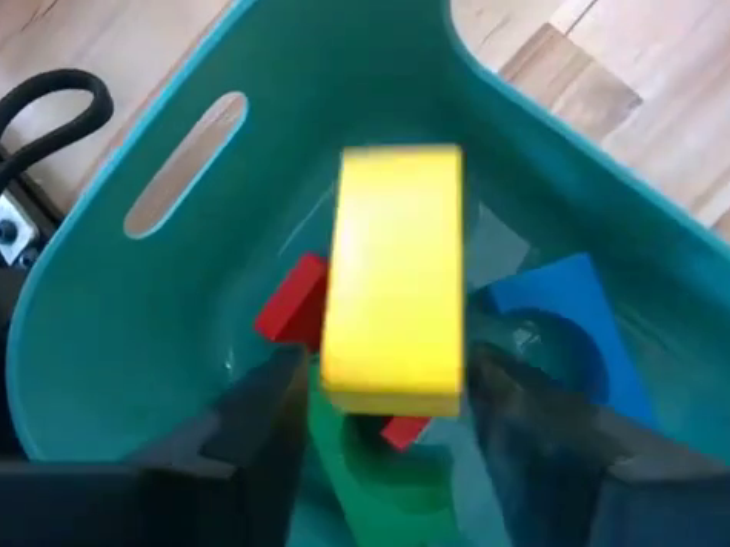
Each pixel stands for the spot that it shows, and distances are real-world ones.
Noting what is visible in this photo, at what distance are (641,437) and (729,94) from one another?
0.16 m

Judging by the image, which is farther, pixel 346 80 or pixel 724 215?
pixel 724 215

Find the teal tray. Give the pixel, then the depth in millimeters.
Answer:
[575,198], 148 millimeters

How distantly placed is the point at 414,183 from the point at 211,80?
56 mm

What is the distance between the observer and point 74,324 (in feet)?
0.43

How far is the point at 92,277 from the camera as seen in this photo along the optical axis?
129 mm

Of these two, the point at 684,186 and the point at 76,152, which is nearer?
the point at 684,186

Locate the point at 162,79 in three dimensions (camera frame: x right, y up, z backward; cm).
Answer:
(-8.1, 7.8, -19.6)

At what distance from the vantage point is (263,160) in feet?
0.52

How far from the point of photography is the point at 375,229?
11.9cm

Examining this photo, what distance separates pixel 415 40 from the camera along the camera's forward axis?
13.8 cm

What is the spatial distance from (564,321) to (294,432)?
92 mm

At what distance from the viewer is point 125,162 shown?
0.12 metres

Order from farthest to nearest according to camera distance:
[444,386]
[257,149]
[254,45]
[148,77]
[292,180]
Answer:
[148,77] → [292,180] → [257,149] → [254,45] → [444,386]

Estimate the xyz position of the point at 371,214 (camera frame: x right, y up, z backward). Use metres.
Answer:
(0.001, 0.014, -0.122)

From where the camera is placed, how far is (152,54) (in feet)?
0.64

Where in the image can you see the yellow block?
[394,275]

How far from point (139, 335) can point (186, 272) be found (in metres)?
0.03

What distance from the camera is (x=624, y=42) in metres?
0.18
